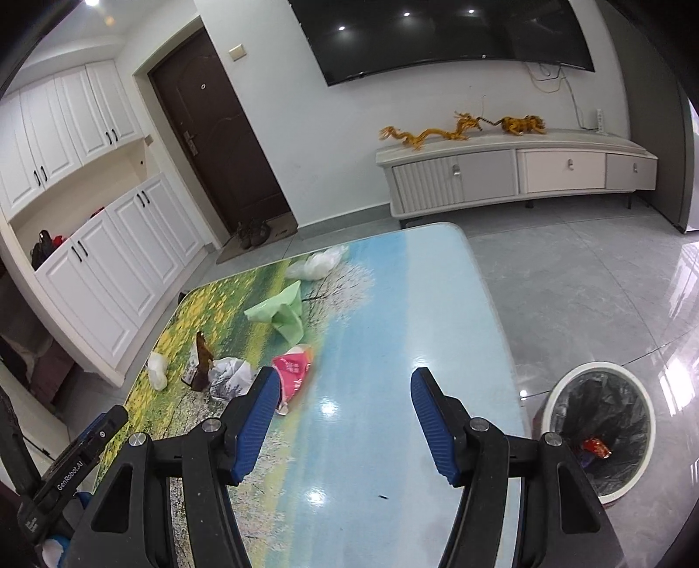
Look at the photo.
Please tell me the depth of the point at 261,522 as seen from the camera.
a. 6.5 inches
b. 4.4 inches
a. 6.5 inches
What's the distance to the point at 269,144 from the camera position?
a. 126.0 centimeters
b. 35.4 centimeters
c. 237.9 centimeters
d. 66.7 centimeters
a. 126.0 centimeters
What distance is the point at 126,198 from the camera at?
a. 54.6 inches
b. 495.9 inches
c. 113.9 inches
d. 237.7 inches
a. 54.6 inches
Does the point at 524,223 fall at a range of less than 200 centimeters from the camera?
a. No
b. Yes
b. Yes
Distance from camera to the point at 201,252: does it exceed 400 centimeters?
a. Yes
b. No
b. No
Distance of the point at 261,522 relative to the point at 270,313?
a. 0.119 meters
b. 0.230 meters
b. 0.230 meters
